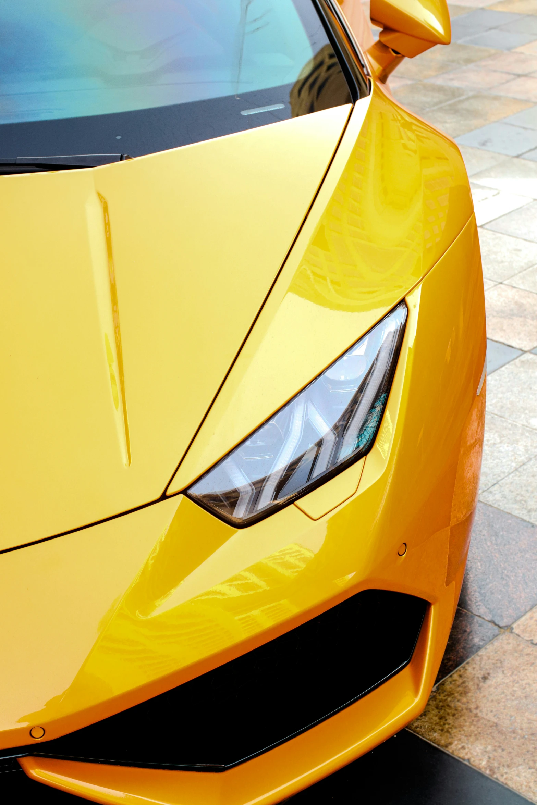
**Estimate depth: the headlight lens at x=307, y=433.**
~2229 mm

